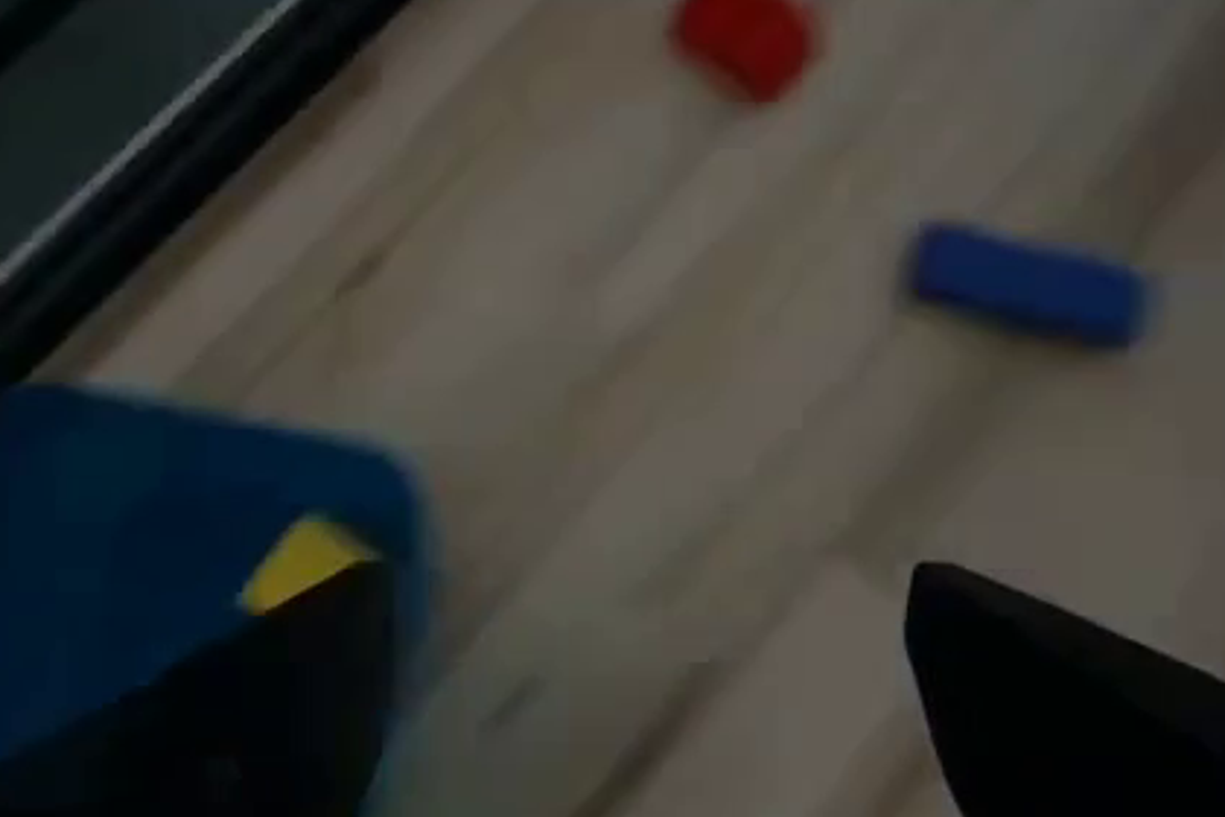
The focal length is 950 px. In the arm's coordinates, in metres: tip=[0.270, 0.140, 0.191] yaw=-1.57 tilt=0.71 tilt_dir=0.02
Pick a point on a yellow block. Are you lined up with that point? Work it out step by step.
Yellow block: pixel (313, 552)
Spot straight below the gripper: (622, 732)
Error right in the image ~ -0.087 m
Error up in the image ~ 0.046 m
Image right, in the arm's axes = (cos(yaw), sin(yaw)) = (cos(-1.57), sin(-1.57)) = (0.001, -1.000)
Image up, in the arm's axes = (-sin(yaw), cos(yaw)) = (1.000, 0.001)
Move = error right * image right + error up * image up = -0.087 * (0.001, -1.000) + 0.046 * (1.000, 0.001) = (0.046, 0.087) m
Goal = tip + move = (0.270, 0.140) + (0.046, 0.087) = (0.316, 0.227) m
Distance to move = sqrt(0.046**2 + 0.087**2) = 0.098 m
Lined up (within 0.02 m)? 0.098 >= 0.02, so no
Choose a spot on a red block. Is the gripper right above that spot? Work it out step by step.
Red block: pixel (739, 21)
Spot straight below the gripper: (622, 732)
Error right in the image ~ 0.046 m
Error up in the image ~ 0.241 m
Image right, in the arm's axes = (cos(yaw), sin(yaw)) = (cos(-1.57), sin(-1.57)) = (0.001, -1.000)
Image up, in the arm's axes = (-sin(yaw), cos(yaw)) = (1.000, 0.001)
Move = error right * image right + error up * image up = 0.046 * (0.001, -1.000) + 0.241 * (1.000, 0.001) = (0.241, -0.046) m
Goal = tip + move = (0.270, 0.140) + (0.241, -0.046) = (0.511, 0.094) m
Distance to move = sqrt(0.241**2 + (-0.046)**2) = 0.245 m
Lined up (within 0.02 m)? 0.245 >= 0.02, so no
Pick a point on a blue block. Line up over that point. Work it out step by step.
Blue block: pixel (1045, 290)
Spot straight below the gripper: (622, 732)
Error right in the image ~ 0.141 m
Error up in the image ~ 0.136 m
Image right, in the arm's axes = (cos(yaw), sin(yaw)) = (cos(-1.57), sin(-1.57)) = (0.001, -1.000)
Image up, in the arm's axes = (-sin(yaw), cos(yaw)) = (1.000, 0.001)
Move = error right * image right + error up * image up = 0.141 * (0.001, -1.000) + 0.136 * (1.000, 0.001) = (0.136, -0.141) m
Goal = tip + move = (0.270, 0.140) + (0.136, -0.141) = (0.406, -0.001) m
Distance to move = sqrt(0.136**2 + (-0.141)**2) = 0.196 m
Lined up before moving (within 0.02 m)? 0.196 >= 0.02, so no
